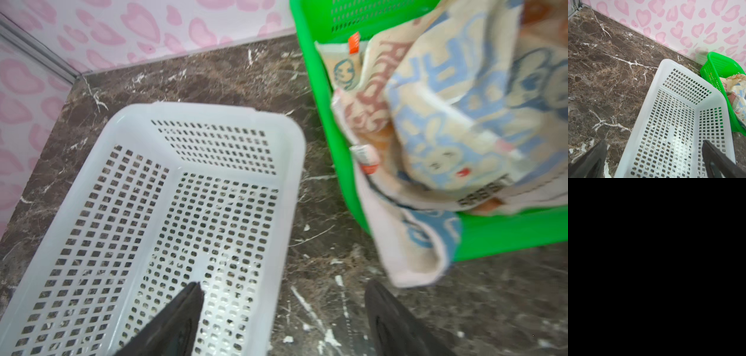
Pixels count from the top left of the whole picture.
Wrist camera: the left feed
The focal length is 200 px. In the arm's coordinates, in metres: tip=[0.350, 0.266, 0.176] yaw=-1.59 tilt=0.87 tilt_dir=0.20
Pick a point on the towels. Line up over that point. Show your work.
Towels: pixel (445, 129)
Where the gripper would land: (314, 274)
Error right in the image ≈ 0.129 m
Error up in the image ≈ 0.111 m
Image right, in the arm's axes = (cos(yaw), sin(yaw)) = (cos(-1.59), sin(-1.59)) = (-0.019, -1.000)
Image up, in the arm's axes = (-sin(yaw), cos(yaw)) = (1.000, -0.019)
Move = error right * image right + error up * image up = 0.129 * (-0.019, -1.000) + 0.111 * (1.000, -0.019) = (0.109, -0.131) m
Goal = tip + move = (0.350, 0.266) + (0.109, -0.131) = (0.459, 0.135) m
Distance to move = sqrt(0.109^2 + (-0.131)^2) = 0.170 m
Already lined up (within 0.02 m)? 0.170 >= 0.02, so no
